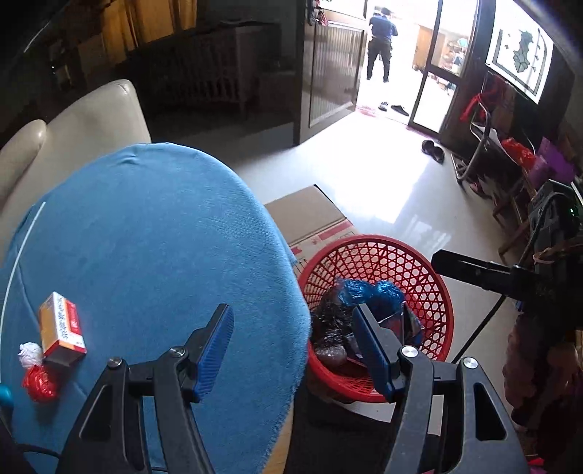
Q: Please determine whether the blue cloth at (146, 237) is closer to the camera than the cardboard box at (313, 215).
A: Yes.
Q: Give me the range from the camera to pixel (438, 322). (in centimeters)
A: About 27.7 centimeters.
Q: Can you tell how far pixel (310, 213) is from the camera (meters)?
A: About 0.517 meters.
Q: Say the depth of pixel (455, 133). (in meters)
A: About 1.422 meters.
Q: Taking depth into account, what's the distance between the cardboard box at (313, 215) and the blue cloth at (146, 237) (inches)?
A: About 14.3 inches.
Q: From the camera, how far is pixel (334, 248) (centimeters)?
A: About 31.6 centimeters.
